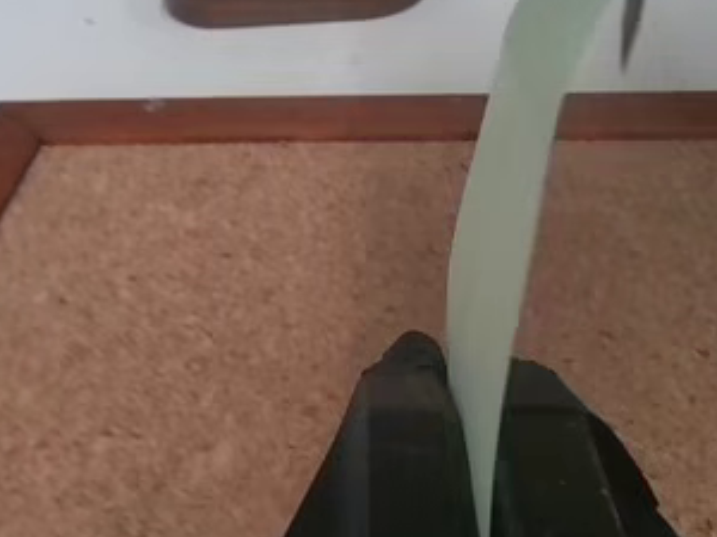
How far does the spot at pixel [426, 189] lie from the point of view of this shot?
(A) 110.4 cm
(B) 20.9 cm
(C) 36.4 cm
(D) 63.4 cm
B
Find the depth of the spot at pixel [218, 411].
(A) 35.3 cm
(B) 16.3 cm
B
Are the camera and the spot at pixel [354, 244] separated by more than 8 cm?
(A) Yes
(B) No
A
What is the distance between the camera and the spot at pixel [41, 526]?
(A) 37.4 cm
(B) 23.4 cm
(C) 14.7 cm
C
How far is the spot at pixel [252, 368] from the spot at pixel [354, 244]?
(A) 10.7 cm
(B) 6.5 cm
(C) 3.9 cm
C
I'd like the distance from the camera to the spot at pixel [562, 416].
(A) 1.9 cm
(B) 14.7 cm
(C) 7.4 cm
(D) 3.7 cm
C
